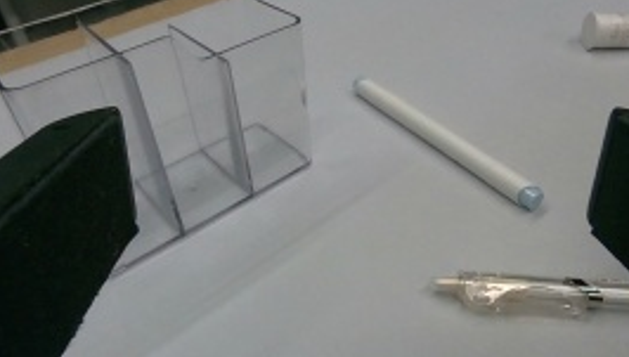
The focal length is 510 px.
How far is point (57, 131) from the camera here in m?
0.084

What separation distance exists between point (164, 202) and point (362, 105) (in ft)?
0.508

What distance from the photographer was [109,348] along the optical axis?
0.211 m

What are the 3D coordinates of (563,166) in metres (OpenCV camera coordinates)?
(0.136, -0.007, 0.275)

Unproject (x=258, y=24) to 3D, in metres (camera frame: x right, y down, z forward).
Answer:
(-0.029, -0.080, 0.264)

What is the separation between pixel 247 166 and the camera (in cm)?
25.8

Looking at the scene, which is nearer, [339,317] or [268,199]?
[339,317]

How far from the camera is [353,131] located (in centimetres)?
31.5

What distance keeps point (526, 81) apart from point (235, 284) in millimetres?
242

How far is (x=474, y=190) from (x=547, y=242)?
4.5 centimetres

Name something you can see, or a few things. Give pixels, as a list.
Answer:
- clear organizer (169, 95)

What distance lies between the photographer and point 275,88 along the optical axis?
24.6 centimetres

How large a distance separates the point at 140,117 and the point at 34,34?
0.066 metres

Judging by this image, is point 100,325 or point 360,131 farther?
point 360,131

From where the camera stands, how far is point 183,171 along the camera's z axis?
23.5 cm

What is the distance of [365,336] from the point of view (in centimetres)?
20.5

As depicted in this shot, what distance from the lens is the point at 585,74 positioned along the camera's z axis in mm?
346

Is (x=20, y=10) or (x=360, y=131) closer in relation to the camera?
(x=360, y=131)
